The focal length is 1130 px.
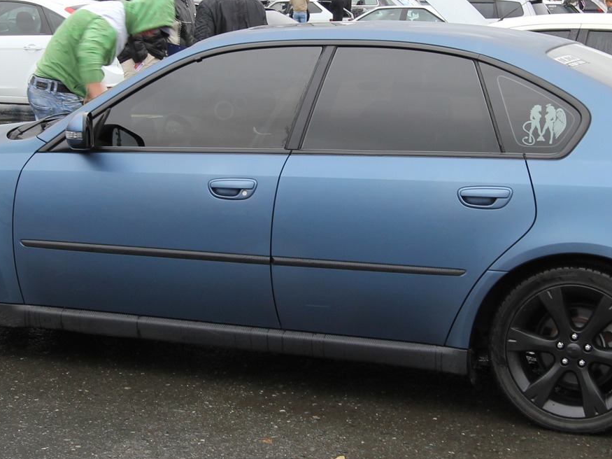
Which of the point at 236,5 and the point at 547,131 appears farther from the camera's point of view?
the point at 236,5

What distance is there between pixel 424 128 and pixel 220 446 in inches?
57.6

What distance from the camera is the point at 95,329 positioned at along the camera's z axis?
4941 millimetres

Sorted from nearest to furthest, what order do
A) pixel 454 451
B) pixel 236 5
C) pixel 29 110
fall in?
pixel 454 451 → pixel 236 5 → pixel 29 110

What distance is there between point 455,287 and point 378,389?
0.79 metres

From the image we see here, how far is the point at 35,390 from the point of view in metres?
4.84

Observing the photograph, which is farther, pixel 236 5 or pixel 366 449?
pixel 236 5

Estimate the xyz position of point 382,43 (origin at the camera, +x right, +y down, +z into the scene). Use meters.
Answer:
(0.32, -0.77, 4.67)

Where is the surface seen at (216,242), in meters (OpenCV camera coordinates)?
(-0.36, 0.05, 4.62)

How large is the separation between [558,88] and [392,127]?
67 centimetres

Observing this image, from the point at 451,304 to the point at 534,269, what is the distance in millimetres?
343

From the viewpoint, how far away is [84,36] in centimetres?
697

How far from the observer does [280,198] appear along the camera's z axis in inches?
178

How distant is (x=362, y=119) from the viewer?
180 inches

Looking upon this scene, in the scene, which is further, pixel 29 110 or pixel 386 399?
pixel 29 110

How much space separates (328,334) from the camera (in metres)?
4.56

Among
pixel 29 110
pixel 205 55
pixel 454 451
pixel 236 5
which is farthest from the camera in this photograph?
pixel 29 110

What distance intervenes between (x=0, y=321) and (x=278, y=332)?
1354 mm

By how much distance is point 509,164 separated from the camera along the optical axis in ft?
14.1

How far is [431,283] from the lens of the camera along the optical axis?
434cm

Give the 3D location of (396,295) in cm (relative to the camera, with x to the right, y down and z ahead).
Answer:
(35, 26, 439)

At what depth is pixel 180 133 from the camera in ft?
16.0

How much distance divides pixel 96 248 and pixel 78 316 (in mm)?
335
